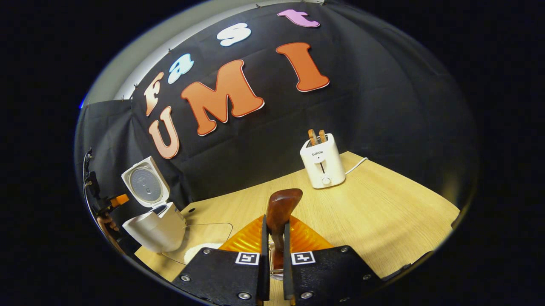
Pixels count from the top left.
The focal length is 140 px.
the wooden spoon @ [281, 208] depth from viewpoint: 10.3 cm
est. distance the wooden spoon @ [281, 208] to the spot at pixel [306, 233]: 3.6 cm
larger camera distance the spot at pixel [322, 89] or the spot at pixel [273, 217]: The spot at pixel [322, 89]
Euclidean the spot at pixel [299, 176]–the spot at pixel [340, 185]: 21.7 cm
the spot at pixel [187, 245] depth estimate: 32.8 cm
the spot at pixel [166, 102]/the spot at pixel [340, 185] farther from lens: The spot at pixel [166, 102]
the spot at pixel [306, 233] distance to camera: 9.8 cm
